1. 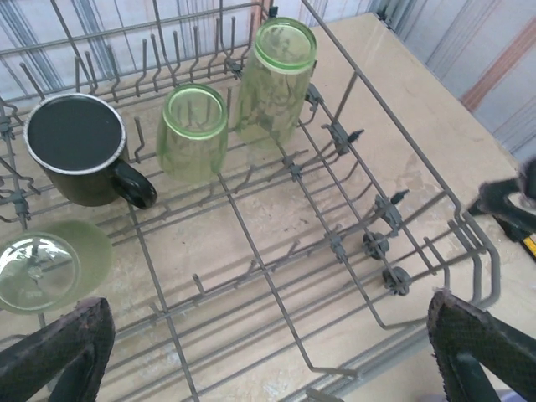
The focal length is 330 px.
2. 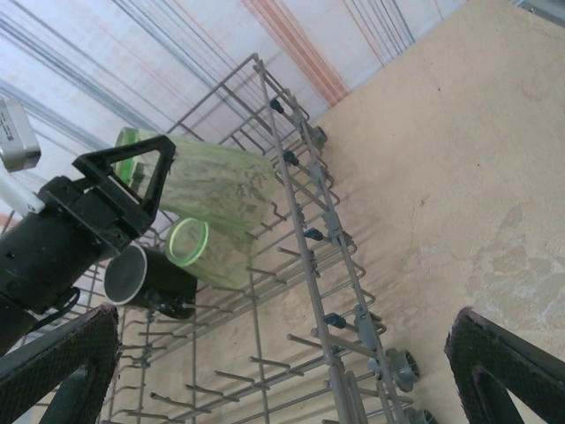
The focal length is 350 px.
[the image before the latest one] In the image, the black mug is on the left.
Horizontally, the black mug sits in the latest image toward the left.
